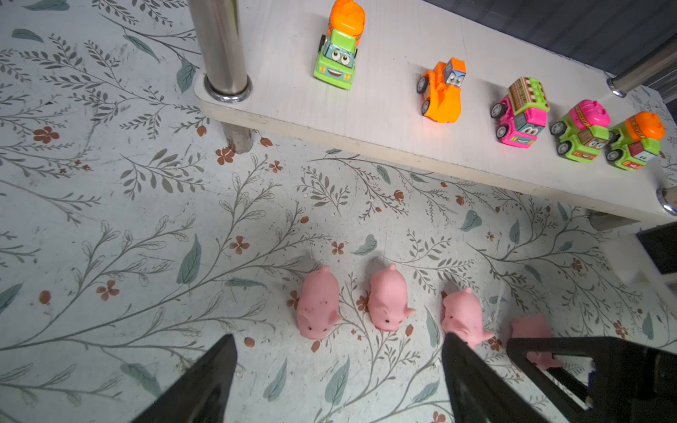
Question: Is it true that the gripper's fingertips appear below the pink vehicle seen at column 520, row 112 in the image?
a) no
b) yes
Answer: b

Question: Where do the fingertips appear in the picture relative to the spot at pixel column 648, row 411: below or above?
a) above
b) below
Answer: a

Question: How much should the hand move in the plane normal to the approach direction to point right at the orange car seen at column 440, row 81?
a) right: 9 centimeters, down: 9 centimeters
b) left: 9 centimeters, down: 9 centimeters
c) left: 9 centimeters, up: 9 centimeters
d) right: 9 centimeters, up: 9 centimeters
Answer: d

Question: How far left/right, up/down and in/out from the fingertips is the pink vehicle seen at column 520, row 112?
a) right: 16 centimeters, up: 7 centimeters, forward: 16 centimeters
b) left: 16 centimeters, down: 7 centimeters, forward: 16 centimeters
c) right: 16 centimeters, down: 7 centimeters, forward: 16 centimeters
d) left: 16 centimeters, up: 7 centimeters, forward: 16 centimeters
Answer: a

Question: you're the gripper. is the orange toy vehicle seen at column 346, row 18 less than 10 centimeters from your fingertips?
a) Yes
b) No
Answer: b

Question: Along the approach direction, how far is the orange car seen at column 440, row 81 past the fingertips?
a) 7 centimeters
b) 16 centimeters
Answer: b

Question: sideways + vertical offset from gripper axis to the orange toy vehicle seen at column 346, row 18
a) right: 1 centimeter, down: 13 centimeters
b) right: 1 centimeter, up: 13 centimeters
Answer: b

